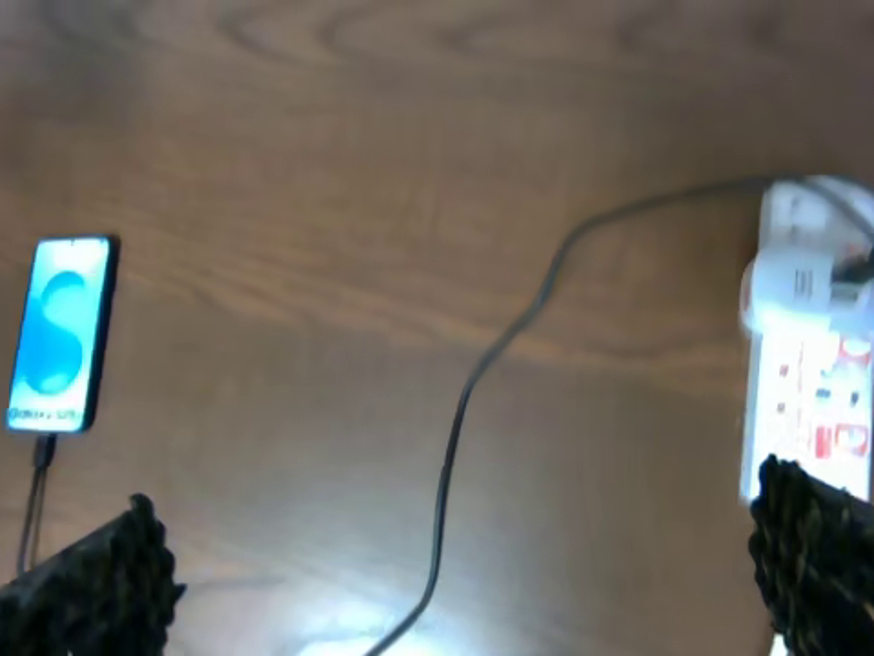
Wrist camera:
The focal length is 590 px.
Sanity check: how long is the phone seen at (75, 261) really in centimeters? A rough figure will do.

16 centimetres end to end.

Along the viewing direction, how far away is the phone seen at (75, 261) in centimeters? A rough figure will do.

I'd say 48 centimetres.

